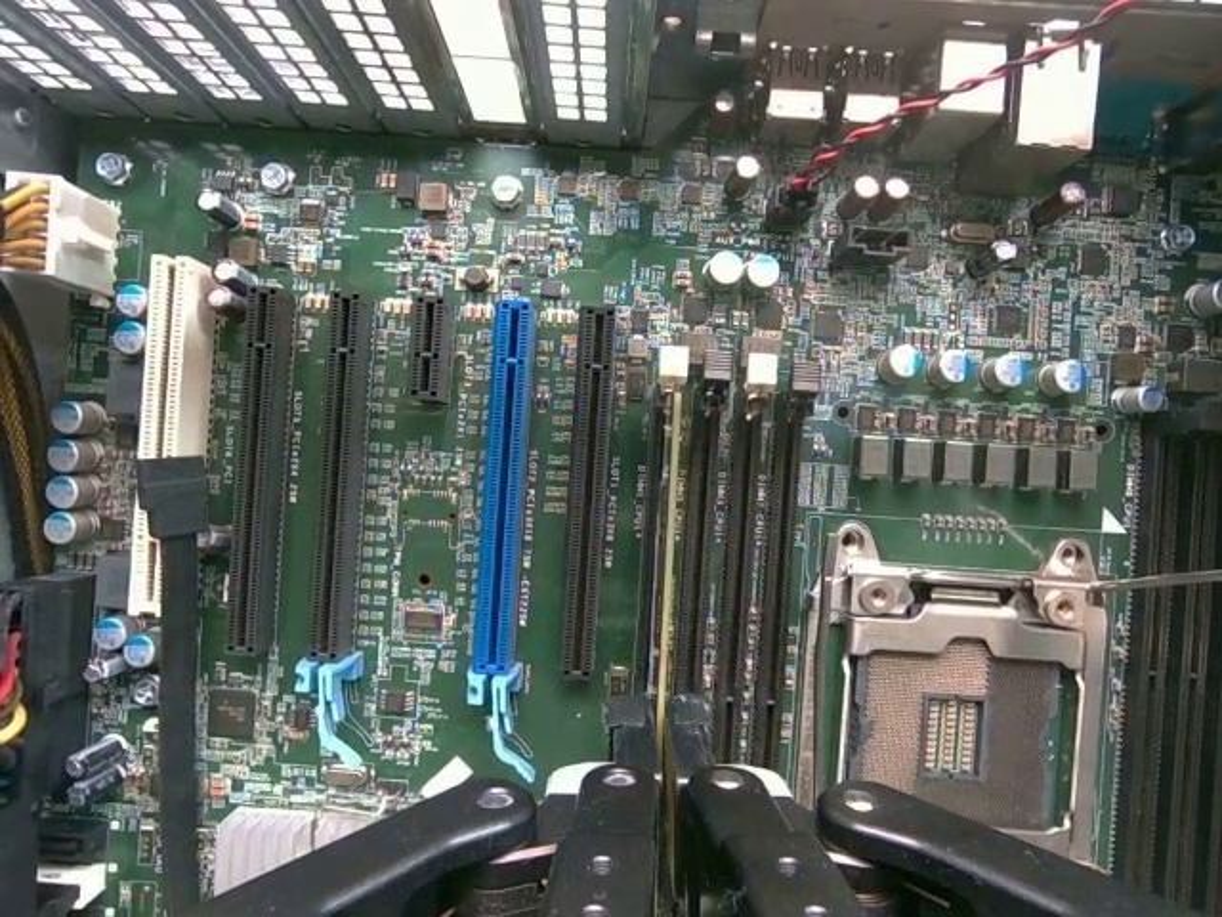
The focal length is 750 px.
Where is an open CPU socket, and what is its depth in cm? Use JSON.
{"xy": [955, 707], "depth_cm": 18.8}
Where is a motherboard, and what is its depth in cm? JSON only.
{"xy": [421, 249], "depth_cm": 19.1}
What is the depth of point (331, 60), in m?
0.16
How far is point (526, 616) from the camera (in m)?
0.19
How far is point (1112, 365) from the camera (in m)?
0.19
